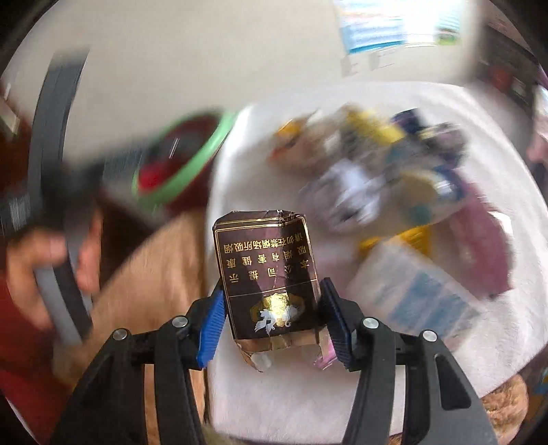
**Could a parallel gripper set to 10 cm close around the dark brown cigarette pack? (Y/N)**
Y

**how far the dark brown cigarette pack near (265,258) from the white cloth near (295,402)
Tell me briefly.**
They're about 14.4 cm apart.

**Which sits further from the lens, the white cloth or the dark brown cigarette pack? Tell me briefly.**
That's the white cloth.

